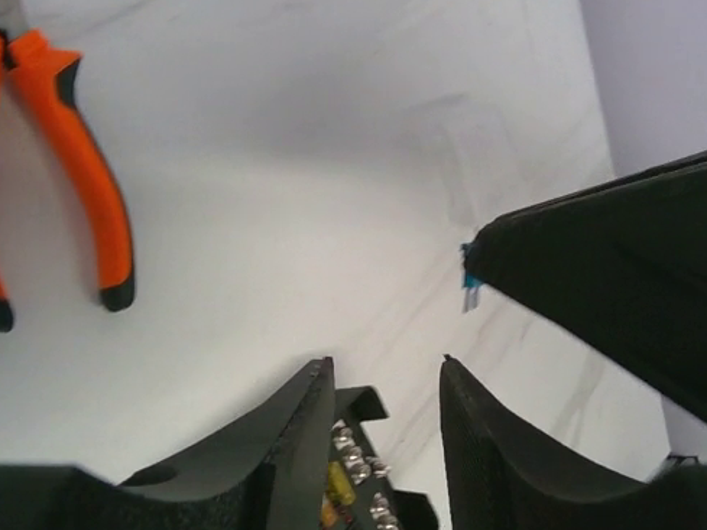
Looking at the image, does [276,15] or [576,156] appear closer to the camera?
[276,15]

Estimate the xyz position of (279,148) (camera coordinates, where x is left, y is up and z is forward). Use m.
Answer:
(0.036, 0.058, 0.289)

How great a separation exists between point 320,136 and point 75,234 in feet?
0.470

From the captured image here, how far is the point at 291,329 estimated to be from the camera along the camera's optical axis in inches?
10.62

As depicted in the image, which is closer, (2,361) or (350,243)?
(2,361)

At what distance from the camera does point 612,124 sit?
2.228 ft

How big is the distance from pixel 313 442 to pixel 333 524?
0.130 metres

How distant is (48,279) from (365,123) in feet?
0.660

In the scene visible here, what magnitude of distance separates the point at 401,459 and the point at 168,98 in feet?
0.700

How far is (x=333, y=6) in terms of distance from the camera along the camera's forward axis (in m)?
0.342

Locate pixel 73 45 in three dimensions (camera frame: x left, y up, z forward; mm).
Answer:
(106, 83, 224)

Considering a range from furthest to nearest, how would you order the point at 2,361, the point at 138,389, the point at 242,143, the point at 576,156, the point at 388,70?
the point at 576,156
the point at 388,70
the point at 242,143
the point at 138,389
the point at 2,361

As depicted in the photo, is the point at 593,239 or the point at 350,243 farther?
the point at 350,243

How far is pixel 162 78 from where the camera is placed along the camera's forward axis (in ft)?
0.817

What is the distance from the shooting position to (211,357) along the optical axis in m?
0.237

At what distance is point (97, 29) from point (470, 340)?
0.270 m

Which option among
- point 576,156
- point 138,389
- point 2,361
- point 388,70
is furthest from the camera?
point 576,156

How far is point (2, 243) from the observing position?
192mm

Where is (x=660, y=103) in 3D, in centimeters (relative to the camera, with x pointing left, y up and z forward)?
(-35.8, 19.0, 64.9)

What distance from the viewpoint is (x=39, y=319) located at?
0.638ft

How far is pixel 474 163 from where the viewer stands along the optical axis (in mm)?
425

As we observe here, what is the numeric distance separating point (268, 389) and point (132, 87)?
0.454 feet

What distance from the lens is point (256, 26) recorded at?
295 mm
